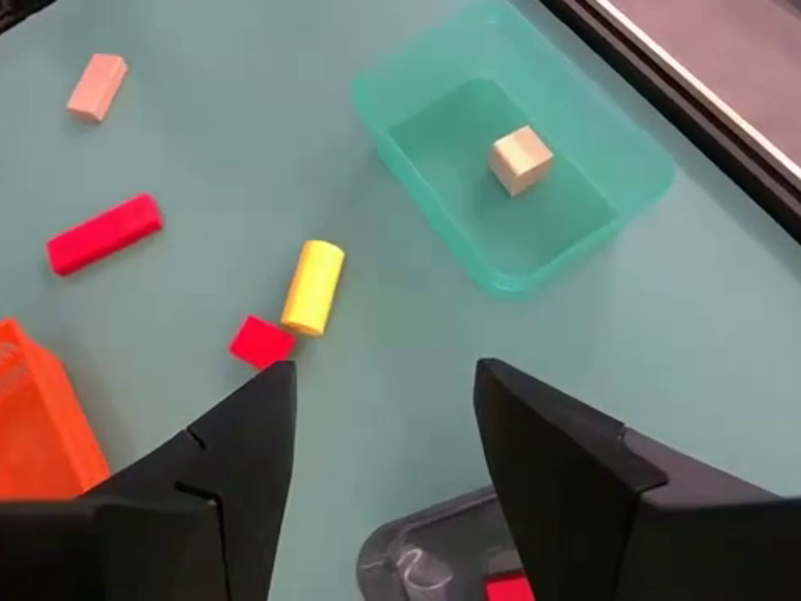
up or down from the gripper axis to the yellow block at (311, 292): Down.
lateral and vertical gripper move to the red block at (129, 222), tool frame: Left by 0.182 m; down by 0.037 m.
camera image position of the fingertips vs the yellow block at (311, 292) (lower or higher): Lower.
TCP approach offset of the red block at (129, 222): 0.324 m.
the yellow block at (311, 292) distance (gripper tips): 0.261 m.
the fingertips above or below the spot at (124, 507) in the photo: Above.
